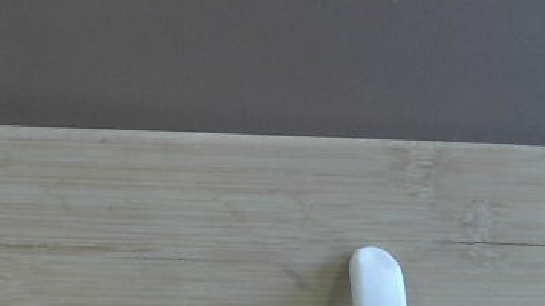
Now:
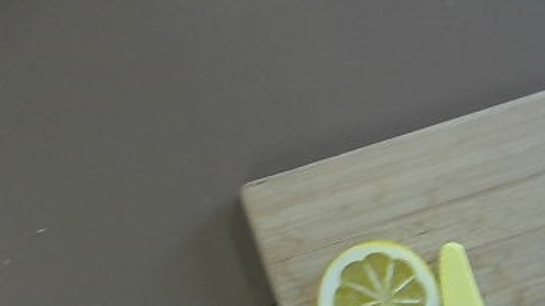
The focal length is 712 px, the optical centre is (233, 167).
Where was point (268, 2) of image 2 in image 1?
out of view
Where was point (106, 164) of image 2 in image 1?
out of view
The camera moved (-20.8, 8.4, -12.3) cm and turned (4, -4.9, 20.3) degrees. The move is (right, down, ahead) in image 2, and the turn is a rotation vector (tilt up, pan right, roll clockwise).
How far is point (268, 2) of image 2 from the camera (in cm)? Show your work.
Same point in image 1: out of view, so can't triangulate
Estimated depth ≈ 37.9 cm
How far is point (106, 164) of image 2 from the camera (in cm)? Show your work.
Same point in image 1: out of view, so can't triangulate
Estimated depth ≈ 36.6 cm
